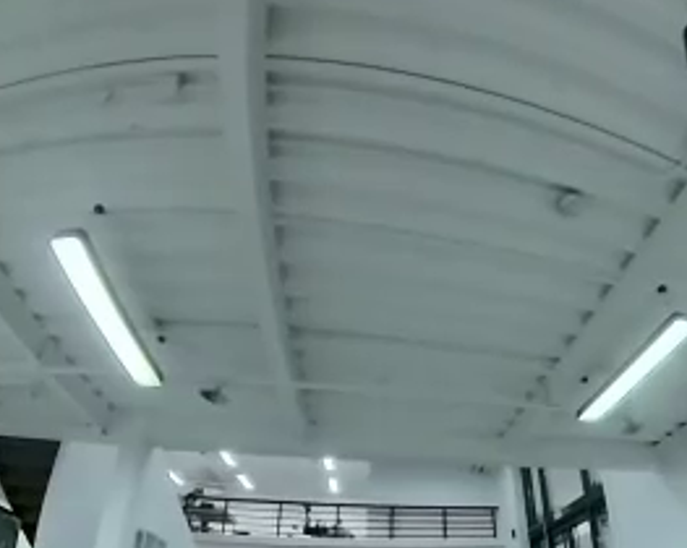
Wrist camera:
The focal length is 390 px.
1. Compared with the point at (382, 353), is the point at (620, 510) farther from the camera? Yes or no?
yes
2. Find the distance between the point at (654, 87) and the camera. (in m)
1.33
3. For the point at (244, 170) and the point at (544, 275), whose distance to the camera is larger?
point at (544, 275)
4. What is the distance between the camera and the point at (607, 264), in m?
1.90
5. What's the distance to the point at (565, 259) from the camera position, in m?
1.95
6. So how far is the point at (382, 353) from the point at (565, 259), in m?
1.35
